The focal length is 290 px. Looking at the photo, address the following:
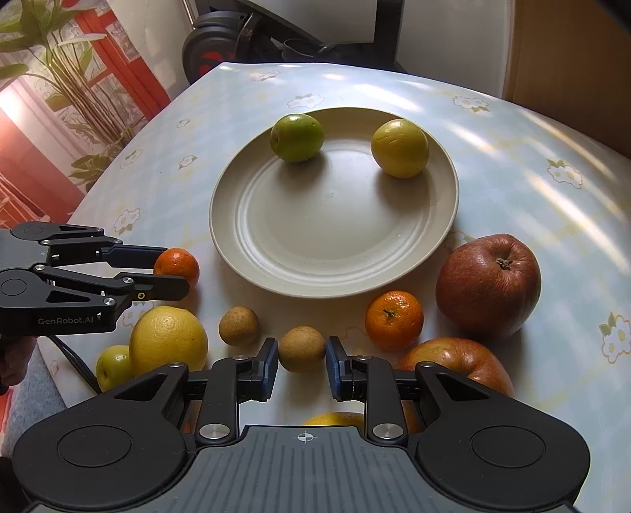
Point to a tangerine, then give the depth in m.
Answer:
[180,265], 0.208 m

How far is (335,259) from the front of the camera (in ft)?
0.691

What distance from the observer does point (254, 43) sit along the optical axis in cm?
67.7

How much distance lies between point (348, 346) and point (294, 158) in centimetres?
16.6

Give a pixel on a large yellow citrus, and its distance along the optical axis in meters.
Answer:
(168, 341), 0.164 meters

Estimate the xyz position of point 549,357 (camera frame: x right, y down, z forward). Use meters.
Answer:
(0.166, 0.054, 0.140)

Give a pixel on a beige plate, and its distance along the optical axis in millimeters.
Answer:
[316,245], 220 millimeters

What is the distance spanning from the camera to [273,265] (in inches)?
8.60

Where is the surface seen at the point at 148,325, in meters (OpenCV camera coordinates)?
(-0.098, 0.031, 0.168)

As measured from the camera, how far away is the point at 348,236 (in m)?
0.216

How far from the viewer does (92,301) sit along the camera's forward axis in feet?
0.435

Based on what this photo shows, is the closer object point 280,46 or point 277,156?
point 277,156

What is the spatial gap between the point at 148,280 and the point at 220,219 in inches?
3.20

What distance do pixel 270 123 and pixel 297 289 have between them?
0.758 ft

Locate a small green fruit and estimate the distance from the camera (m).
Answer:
(112, 365), 0.175 m

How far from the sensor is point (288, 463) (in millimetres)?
49

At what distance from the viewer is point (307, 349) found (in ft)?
0.455

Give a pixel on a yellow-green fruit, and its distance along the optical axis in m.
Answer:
(399, 148), 0.196 m

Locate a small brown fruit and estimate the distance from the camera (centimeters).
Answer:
[302,348], 13.9 centimeters

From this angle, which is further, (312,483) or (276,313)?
(276,313)

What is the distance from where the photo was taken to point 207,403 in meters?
0.069

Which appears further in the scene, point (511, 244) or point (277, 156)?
point (277, 156)

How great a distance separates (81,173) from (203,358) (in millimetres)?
748
